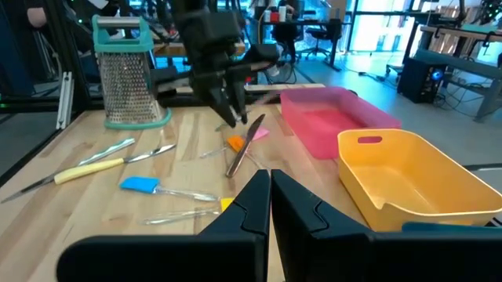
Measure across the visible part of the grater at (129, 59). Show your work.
True span: about 24.4 cm
Endpoints: (124, 17), (138, 128)
Span in the image = sqrt((138 - 124)^2 + (128 - 17)^2) = 112 px
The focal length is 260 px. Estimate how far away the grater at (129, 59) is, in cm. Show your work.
Distance = focal length * true span / span in the image = 260 * 24.4 / 112 = 56.6 cm
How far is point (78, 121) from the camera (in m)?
0.639
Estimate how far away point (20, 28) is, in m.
2.942
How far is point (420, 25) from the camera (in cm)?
337.1
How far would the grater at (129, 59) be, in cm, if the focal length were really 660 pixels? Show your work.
Distance = focal length * true span / span in the image = 660 * 24.4 / 112 = 143.8 cm
